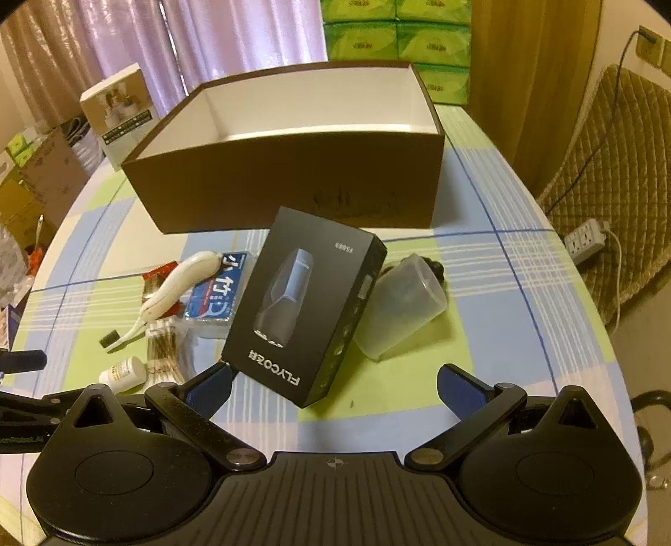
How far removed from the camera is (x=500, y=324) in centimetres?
26.0

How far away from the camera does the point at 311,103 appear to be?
43.8 centimetres

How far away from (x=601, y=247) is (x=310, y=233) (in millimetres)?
695

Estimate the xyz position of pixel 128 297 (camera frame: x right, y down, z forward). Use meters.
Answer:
(-0.251, 0.008, 0.321)

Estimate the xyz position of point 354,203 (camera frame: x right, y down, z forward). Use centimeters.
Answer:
(2.0, -8.8, 31.0)

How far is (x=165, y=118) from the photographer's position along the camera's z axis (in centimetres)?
33.7

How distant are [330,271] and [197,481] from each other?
0.557ft

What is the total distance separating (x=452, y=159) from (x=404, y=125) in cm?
11.5

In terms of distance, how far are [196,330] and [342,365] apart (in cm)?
14.0

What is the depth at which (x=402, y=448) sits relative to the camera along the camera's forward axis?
212 mm

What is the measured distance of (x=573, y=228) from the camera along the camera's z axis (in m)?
0.668

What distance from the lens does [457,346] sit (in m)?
0.254

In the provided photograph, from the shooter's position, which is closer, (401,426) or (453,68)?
(401,426)

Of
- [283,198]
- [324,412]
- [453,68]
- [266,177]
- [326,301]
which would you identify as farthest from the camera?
[453,68]

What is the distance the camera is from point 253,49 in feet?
3.542

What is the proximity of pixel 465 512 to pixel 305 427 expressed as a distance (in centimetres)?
20.6

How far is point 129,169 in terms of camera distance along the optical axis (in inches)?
10.93

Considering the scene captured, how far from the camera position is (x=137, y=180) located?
292 millimetres

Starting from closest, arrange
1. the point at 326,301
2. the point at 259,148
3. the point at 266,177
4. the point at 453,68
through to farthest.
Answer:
the point at 326,301
the point at 259,148
the point at 266,177
the point at 453,68

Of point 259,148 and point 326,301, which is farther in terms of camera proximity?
point 259,148

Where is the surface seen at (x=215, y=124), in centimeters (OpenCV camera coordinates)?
(-21.2, -29.5, 47.5)

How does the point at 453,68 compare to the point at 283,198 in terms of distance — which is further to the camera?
the point at 453,68

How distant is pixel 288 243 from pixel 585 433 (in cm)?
20.6
